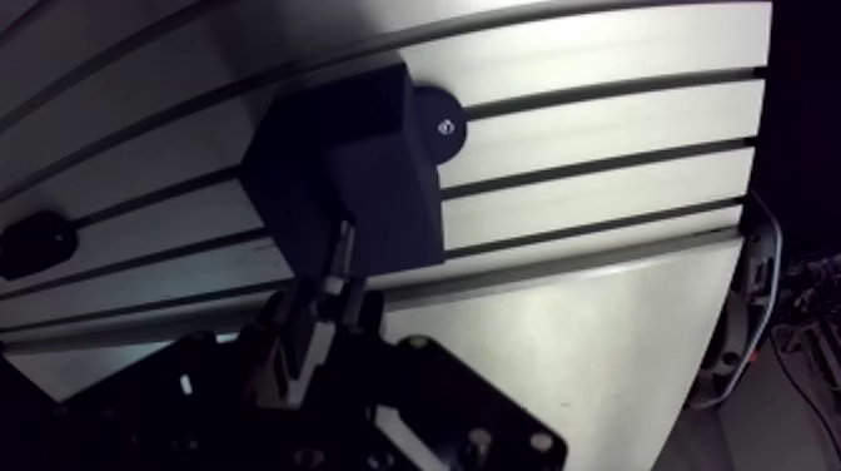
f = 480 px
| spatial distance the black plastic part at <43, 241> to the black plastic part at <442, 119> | 31.8 cm |
